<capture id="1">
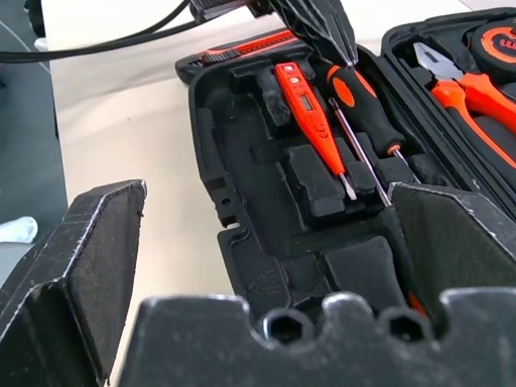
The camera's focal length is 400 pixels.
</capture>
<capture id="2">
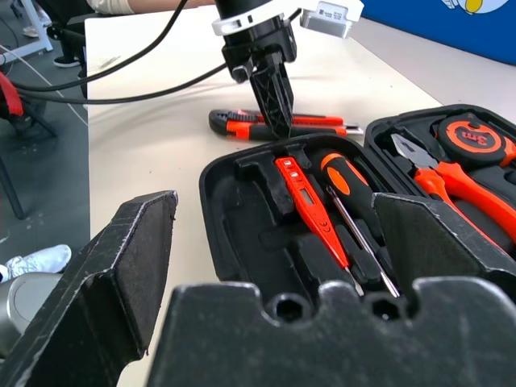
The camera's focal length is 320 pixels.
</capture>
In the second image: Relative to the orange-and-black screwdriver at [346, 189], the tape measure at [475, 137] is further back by 0.041 metres.
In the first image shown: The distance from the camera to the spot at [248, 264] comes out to 0.200 metres.
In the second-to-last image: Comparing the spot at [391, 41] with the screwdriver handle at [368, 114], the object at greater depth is the spot at [391, 41].
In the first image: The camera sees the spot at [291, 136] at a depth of 0.272 metres.
